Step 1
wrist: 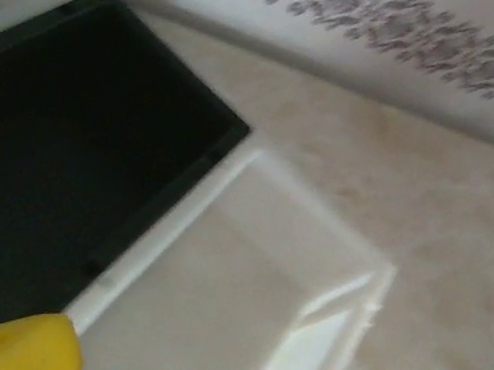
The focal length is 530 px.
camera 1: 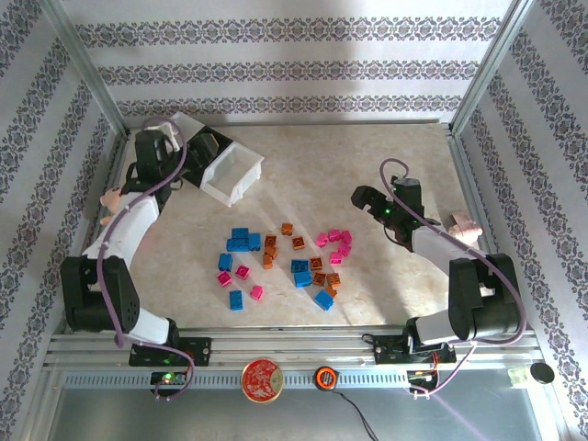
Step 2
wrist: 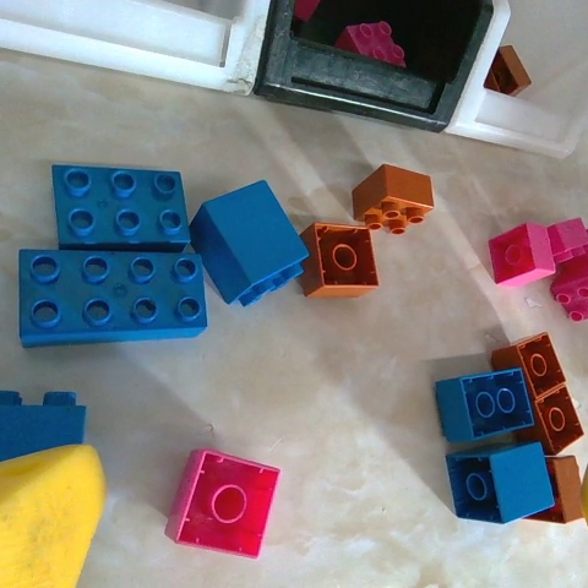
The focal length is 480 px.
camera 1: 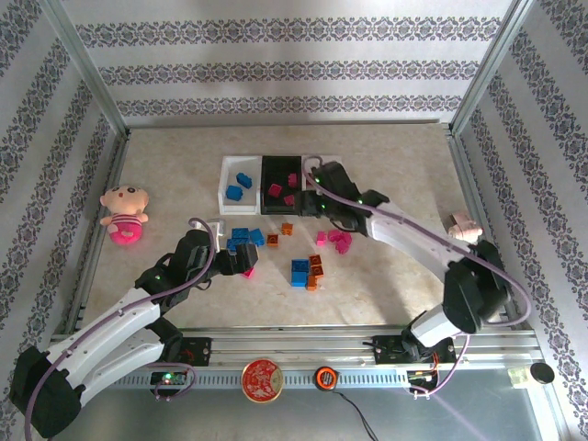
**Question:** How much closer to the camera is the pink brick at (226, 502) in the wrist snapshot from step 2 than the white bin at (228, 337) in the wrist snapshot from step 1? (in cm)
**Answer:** 15.0 centimeters

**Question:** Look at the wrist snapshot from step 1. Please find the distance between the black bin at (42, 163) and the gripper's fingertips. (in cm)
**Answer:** 27.0 centimeters

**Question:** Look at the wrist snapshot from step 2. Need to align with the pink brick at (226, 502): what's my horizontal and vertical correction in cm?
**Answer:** Left by 4.2 centimeters, down by 7.3 centimeters

